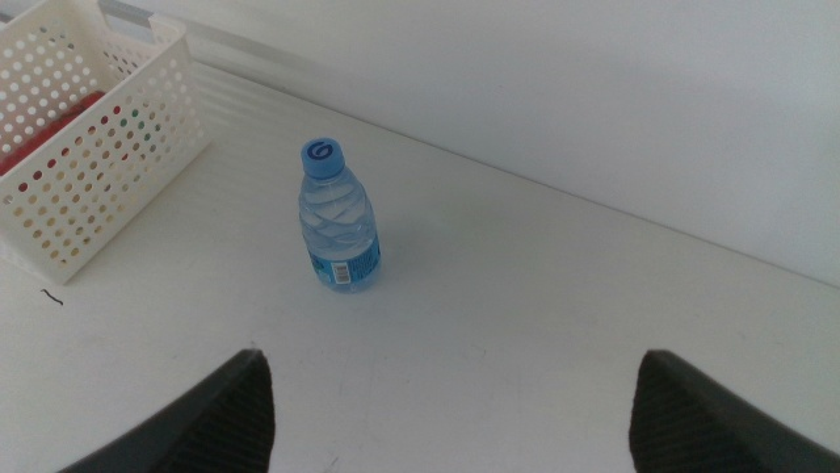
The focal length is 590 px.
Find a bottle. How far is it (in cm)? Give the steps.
Location: (336, 210)
Opposite edges: (301, 221), (371, 209)
Span in the image = √((371 − 301)² + (221 − 209)²) = 71 px
True span ≈ 5.9 cm
Depth = focal length × true span / span in the image = 590 × 5.9 / 71 = 49.0 cm
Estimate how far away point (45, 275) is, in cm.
55.9
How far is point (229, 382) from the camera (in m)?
0.099
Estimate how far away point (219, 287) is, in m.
0.588
